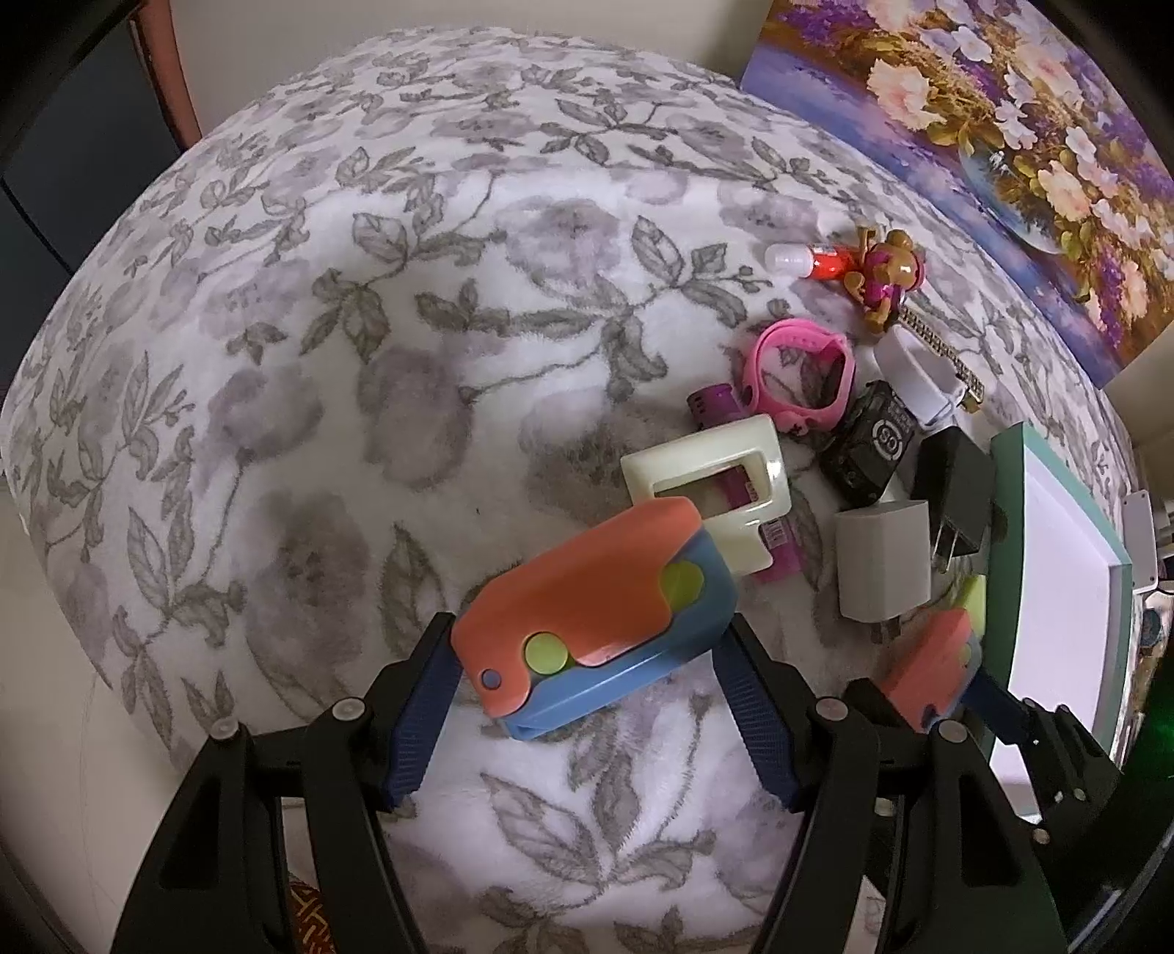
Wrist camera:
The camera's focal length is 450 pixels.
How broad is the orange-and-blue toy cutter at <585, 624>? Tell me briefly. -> 40mm, roughly.
